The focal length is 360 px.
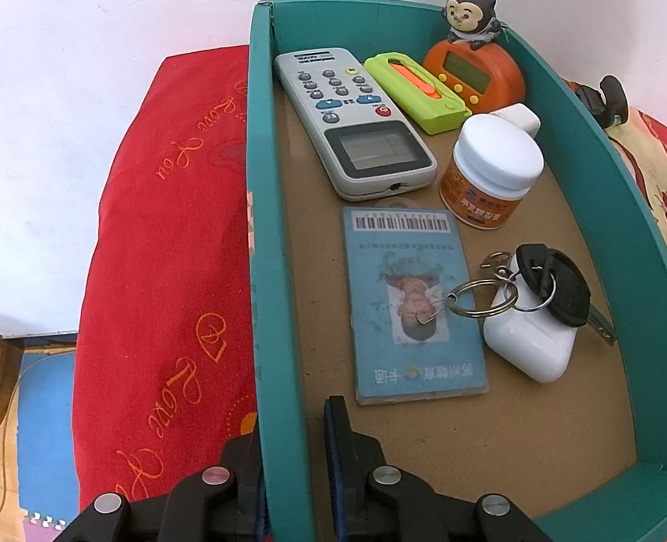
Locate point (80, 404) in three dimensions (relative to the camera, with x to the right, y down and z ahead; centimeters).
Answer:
(-11.2, 5.6, 11.9)

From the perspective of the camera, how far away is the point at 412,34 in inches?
8.21

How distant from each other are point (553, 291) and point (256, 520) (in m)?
0.124

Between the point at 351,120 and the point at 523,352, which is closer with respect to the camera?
the point at 523,352

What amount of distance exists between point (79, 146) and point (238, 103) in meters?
0.231

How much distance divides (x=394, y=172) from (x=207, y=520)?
0.501ft

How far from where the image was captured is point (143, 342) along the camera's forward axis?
0.132 meters

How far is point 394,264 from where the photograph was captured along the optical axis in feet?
0.497

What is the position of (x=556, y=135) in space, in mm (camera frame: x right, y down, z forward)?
(143, -91, 182)

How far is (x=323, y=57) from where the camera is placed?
205 millimetres

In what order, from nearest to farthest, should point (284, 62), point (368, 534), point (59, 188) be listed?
point (368, 534) → point (284, 62) → point (59, 188)

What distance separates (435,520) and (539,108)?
24.2 cm

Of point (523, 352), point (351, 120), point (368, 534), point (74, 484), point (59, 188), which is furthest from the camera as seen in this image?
point (74, 484)

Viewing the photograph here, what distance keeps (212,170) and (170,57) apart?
0.530ft

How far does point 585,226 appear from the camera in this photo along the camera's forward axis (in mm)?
171

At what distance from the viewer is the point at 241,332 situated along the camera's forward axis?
0.447 feet

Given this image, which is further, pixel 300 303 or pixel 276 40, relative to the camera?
pixel 276 40

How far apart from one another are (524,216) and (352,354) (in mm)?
124

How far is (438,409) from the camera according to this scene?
0.415 ft

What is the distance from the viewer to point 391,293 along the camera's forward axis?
145 millimetres

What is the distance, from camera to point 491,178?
137mm

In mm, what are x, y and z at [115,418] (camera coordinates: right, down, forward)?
(-90, 59, 117)
